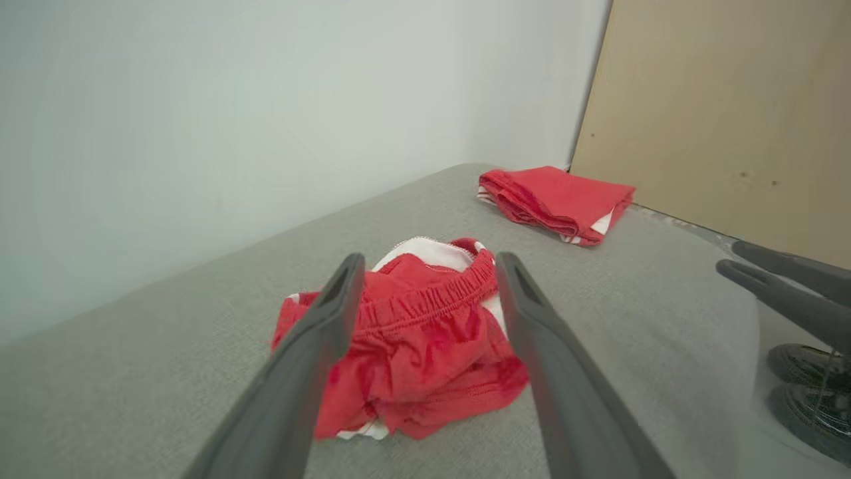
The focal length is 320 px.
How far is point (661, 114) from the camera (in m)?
1.053
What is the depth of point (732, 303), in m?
0.346
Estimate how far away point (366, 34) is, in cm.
54.6
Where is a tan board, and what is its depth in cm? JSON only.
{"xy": [717, 112], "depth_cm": 95.0}
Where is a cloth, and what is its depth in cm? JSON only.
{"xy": [425, 287], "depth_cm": 20.0}
